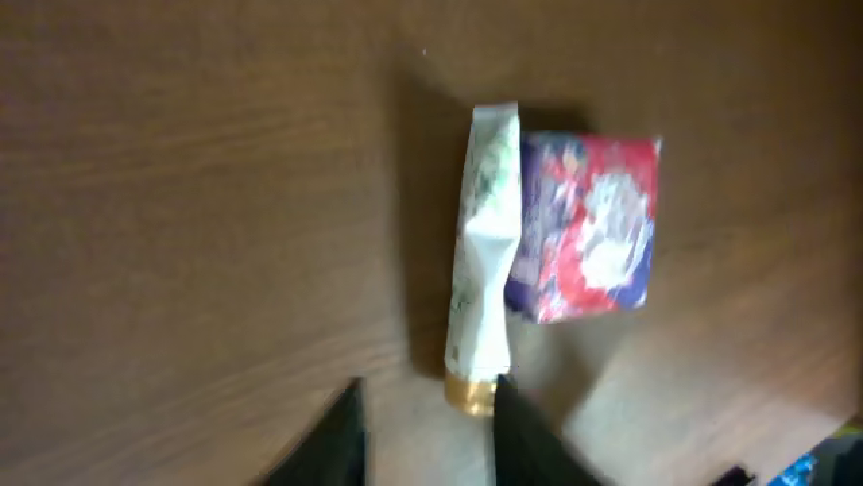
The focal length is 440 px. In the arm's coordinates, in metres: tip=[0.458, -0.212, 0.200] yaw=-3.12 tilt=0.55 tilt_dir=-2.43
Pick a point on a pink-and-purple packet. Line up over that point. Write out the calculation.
Pink-and-purple packet: at (580, 274)
Where the gripper would land: (293, 261)
Offset right in the image ≈ 0.188 m
Offset up in the image ≈ -0.012 m
Image right, in the arm's axes = (cos(yaw), sin(yaw)) = (cos(-3.12), sin(-3.12)) = (-1.000, -0.022)
Image up, in the arm's axes = (-sin(yaw), cos(yaw)) = (0.022, -1.000)
Move = offset right × image right + offset up × image up = 0.188 × (-1.000, -0.022) + (-0.012) × (0.022, -1.000) = (-0.188, 0.008) m
Target = tip + move = (0.458, -0.212) + (-0.188, 0.008) = (0.270, -0.204) m
Distance to move = √((-0.188)² + 0.008²) = 0.188 m
Lined up to begin with (within 0.02 m)? 0.188 ≥ 0.02, so no
